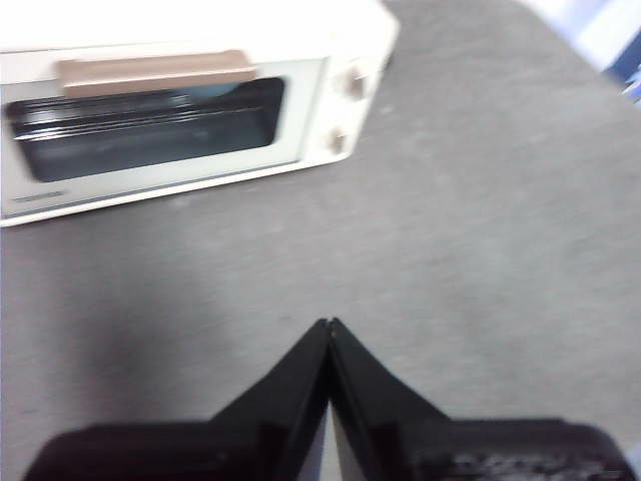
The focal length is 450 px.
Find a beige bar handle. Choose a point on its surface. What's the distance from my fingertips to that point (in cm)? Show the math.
Where the fingertips would meet: pixel (331, 350), depth ≈ 12.3 cm
Beige bar handle: pixel (123, 75), depth ≈ 31.1 cm
Ahead = object depth − fingertip depth = 31.1 − 12.3 = 18.8 cm
Right of the fingertips ≈ -14.0 cm
Down from the fingertips ≈ -14.2 cm
Distance = √(ahead² + right² + down²) = √(18.8² + (-14.0)² + (-14.2)²) = 27.4 cm
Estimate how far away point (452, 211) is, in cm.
59.1
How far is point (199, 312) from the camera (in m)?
0.43
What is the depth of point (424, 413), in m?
0.08
